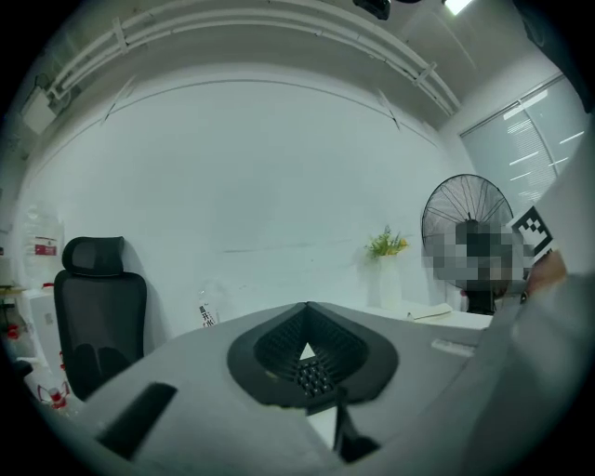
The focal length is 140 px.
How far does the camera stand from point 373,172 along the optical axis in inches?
27.40

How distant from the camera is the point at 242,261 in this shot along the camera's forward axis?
47.6 centimetres

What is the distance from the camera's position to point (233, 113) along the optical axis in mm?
539

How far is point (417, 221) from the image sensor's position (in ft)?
2.452

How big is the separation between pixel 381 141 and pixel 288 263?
99.6 centimetres

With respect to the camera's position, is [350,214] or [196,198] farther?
[350,214]

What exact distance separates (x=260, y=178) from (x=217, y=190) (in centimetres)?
17.8

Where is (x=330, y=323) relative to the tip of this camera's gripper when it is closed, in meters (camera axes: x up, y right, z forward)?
(-0.001, 0.011, -0.031)

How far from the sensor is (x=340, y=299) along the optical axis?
54.9cm

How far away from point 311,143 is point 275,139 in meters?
0.179

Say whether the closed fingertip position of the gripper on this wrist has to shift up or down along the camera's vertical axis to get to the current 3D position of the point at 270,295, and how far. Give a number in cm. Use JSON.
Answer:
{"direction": "down", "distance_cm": 16.1}

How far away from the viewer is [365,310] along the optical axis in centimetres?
53.4

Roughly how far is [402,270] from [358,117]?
102.6cm

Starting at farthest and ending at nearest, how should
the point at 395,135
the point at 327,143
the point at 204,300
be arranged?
the point at 395,135 > the point at 327,143 > the point at 204,300

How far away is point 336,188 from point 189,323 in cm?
82.7

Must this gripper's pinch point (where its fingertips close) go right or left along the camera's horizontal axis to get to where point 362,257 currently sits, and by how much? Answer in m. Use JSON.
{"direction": "right", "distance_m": 0.275}

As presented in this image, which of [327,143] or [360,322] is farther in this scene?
[327,143]

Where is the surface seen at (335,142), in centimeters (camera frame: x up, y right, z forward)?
(50.4, 19.0, 65.8)

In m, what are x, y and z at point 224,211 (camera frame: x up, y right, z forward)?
(0.094, -0.280, 0.482)

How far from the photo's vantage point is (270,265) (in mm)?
499

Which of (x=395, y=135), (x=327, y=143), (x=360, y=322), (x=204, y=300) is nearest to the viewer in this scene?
(x=360, y=322)

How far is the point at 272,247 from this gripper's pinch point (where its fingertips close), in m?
0.415

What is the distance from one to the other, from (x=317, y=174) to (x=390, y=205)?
45.3 cm

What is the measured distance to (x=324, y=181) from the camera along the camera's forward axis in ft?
1.984

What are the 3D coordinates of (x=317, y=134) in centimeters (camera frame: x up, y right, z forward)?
(53.8, 9.4, 63.8)

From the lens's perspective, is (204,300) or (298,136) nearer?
(204,300)

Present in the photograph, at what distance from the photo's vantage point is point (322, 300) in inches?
20.82
